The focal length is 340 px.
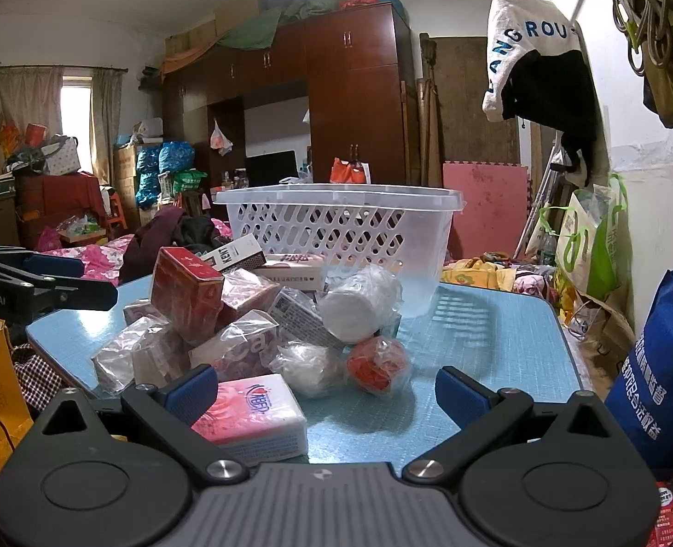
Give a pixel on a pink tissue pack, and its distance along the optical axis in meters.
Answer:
(258, 416), 0.162 meters

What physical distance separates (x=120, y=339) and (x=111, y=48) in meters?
4.484

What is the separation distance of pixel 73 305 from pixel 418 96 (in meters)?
2.978

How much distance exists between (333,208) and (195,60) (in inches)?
145.51

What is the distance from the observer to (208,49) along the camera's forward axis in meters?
2.801

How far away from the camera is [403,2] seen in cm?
244.9

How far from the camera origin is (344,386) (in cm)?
24.3

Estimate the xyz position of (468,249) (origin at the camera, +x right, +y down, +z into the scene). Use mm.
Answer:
(1110, -204, 2737)

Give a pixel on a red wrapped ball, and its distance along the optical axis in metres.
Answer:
(378, 363), 0.218 metres

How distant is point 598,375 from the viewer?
683 millimetres

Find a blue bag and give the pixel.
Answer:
(659, 375)

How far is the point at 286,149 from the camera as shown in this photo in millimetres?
3291

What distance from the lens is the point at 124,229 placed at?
3158mm

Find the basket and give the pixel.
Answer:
[341, 228]

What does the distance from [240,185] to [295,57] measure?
1382 mm

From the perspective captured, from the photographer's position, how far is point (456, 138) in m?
2.647

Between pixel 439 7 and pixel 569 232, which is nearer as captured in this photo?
pixel 569 232

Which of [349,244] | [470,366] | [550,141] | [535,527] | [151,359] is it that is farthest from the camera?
[550,141]

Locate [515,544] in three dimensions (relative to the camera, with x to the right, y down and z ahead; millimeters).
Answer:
(25, 36, 31)

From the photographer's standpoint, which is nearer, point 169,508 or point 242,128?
point 169,508

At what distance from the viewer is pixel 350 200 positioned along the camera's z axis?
0.317 metres
